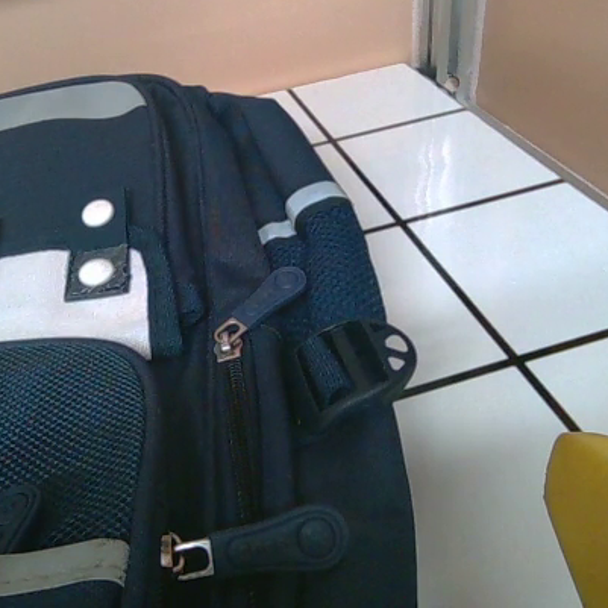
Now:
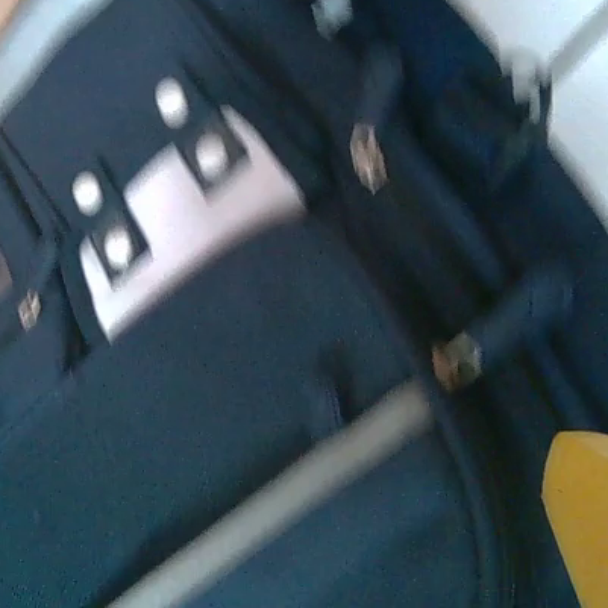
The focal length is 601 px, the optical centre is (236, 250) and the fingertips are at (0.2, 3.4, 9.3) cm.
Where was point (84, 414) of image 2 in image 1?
out of view
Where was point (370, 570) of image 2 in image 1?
out of view
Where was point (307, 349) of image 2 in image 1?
[41, 460]
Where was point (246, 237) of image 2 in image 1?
[70, 342]
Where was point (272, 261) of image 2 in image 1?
[76, 369]
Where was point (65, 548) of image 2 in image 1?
out of view
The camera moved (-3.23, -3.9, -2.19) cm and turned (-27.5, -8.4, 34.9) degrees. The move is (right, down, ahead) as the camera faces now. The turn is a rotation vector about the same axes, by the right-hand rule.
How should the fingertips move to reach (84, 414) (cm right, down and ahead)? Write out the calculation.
In image 1: out of view, so can't triangulate
Estimated depth ≈ 24.1 cm
Right of the camera = (x - centre x) * depth / focal length = (84 - 236) * 24.1 / 601 = -6.1 cm
Down from the camera = (y - centre y) * depth / focal length = (414 - 250) * 24.1 / 601 = 6.6 cm
Offset = (right, down, depth) - fingertips = (-6.1, 6.6, 24.1) - (0.2, 3.4, 9.3) = (-6.3, 3.2, 14.8) cm
Would the fingertips close on that exact spot? no
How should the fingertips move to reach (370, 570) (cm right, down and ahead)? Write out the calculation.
In image 1: out of view, so can't triangulate
Estimated depth ≈ 15.1 cm
Right of the camera = (x - centre x) * depth / focal length = (370 - 236) * 15.1 / 601 = 3.4 cm
Down from the camera = (y - centre y) * depth / focal length = (570 - 250) * 15.1 / 601 = 8.0 cm
Offset = (right, down, depth) - fingertips = (3.4, 8.0, 15.1) - (0.2, 3.4, 9.3) = (3.2, 4.6, 5.8) cm
Would the fingertips close on that exact spot? no
